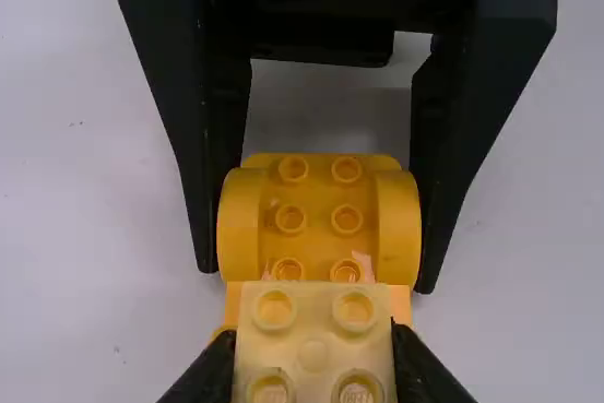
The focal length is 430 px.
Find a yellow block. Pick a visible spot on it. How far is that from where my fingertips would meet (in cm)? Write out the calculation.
Where the fingertips would meet: pixel (315, 351), depth: about 9.5 cm
Yellow block: pixel (302, 216), depth: about 12.3 cm
Ahead = object depth - fingertip depth = 12.3 - 9.5 = 2.8 cm
Right of the fingertips: about -0.4 cm
Down from the fingertips: about -2.9 cm
Straight-line distance = sqrt(ahead^2 + right^2 + down^2) = sqrt(2.8^2 + (-0.4)^2 + (-2.9)^2) = 4.1 cm
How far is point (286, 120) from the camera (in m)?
0.17
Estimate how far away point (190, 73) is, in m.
0.10
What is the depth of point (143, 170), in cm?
15.9
